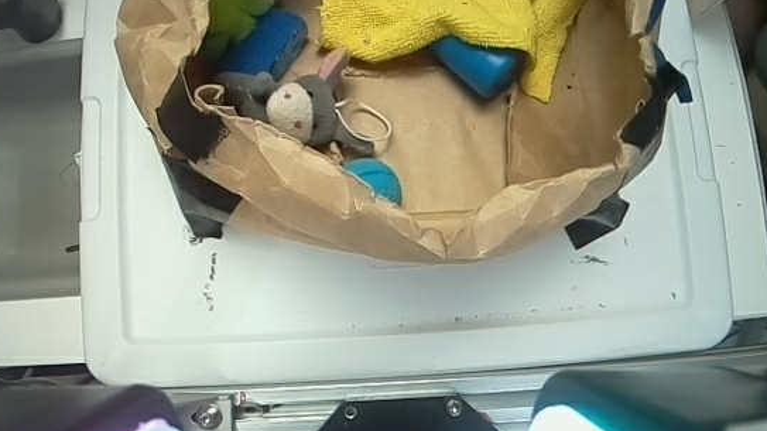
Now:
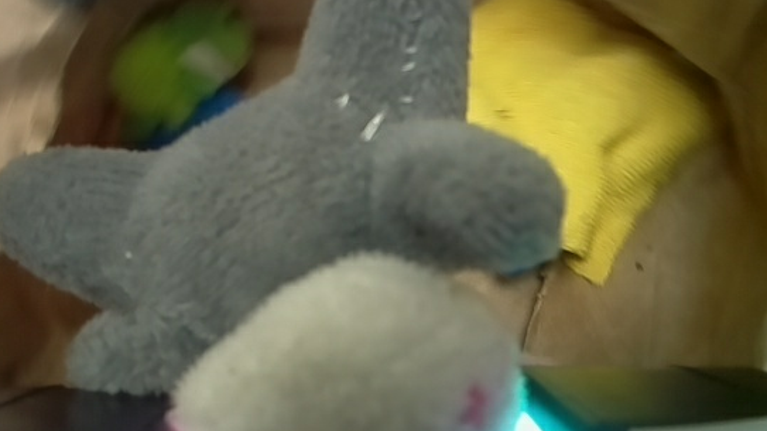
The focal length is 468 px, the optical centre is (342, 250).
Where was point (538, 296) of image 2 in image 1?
[509, 107]
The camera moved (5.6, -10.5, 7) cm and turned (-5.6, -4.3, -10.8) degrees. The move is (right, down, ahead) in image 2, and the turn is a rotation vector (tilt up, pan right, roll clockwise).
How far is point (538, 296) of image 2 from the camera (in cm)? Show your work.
Same point in image 1: (509, 107)
Lens distortion: small
With the camera's turn undone = (509, 107) rotated by (5.6, 4.3, 10.8) degrees = (586, 90)
Parallax in y = 90 - 296 = -206 px
Pixels from centre = 90 - 250 = -160 px
Depth = (focal length * move down - pixels from centre * move ahead) / parallax = (468 * (-10.5) - (-160) * 7) / (-206) = (-4914 - (-1120)) / (-206) = -3794 / (-206) = 18.4 cm
